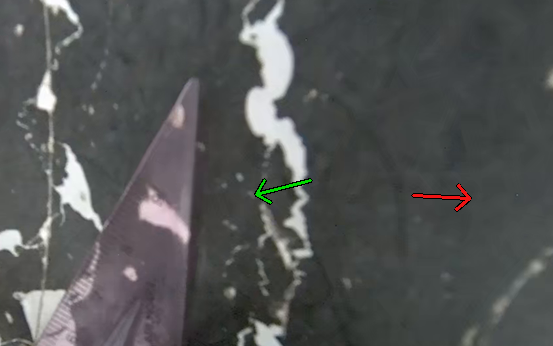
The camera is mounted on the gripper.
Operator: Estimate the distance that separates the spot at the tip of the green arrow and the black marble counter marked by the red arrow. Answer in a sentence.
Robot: The distance from the spot at the tip of the green arrow to the black marble counter marked by the red arrow is 0.029 m.
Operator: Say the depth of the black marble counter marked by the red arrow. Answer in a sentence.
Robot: Along the camera's viewing axis, the black marble counter marked by the red arrow is 0.074 m out.
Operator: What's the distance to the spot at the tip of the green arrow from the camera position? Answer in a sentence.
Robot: The spot at the tip of the green arrow appears at a camera distance of 0.074 m.
